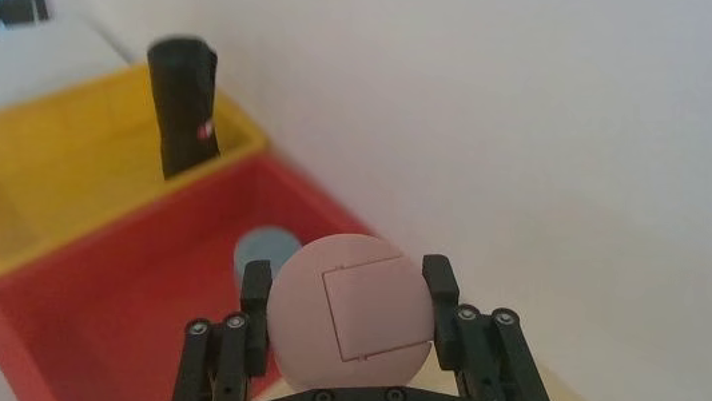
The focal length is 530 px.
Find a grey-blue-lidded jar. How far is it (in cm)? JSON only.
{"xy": [273, 243], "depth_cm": 36.8}
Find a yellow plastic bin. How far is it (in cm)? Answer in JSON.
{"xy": [23, 179], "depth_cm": 49.0}
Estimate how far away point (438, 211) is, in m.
0.362
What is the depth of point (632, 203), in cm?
25.5
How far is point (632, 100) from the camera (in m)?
0.236
